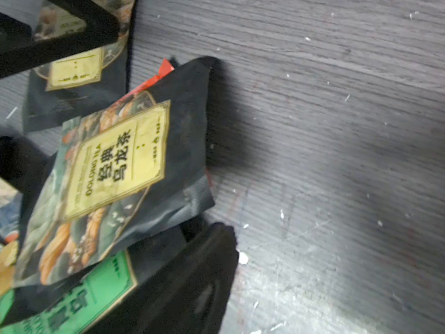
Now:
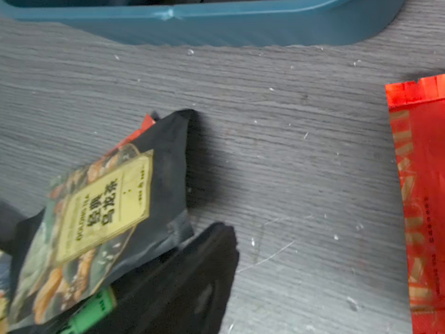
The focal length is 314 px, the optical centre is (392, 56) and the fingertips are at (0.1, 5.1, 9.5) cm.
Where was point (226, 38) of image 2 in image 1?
out of view
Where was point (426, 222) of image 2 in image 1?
out of view
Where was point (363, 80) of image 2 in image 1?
[421, 37]
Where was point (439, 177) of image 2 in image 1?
out of view
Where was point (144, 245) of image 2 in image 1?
[158, 212]
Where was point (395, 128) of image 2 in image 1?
out of view
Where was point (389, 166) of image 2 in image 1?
out of view
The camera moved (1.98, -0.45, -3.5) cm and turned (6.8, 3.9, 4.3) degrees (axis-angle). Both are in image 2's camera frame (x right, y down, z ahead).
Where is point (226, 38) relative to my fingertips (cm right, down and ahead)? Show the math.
In image 1: out of view, so can't triangulate
Estimated depth ≈ 17.6 cm
Right of the camera = (x - centre x) × depth / focal length = (226 - 392) × 17.6 / 314 = -9.3 cm
Down from the camera = (y - centre y) × depth / focal length = (38 - 56) × 17.6 / 314 = -1.0 cm
Offset = (right, down, depth) - fingertips = (-9.3, -1.0, 17.6) - (0.1, 5.1, 9.5) = (-9.4, -6.1, 8.1) cm
Would the fingertips close on that exact spot? no
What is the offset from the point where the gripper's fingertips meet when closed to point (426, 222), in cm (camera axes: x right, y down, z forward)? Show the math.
In image 1: out of view, so can't triangulate
Estimated depth ≈ 13.7 cm
Right of the camera ≈ 1.5 cm
Down from the camera ≈ 6.7 cm
Offset = (right, down, depth) - fingertips = (1.5, 6.7, 13.7) - (0.1, 5.1, 9.5) = (1.4, 1.6, 4.2) cm
Would the fingertips close on that exact spot? no
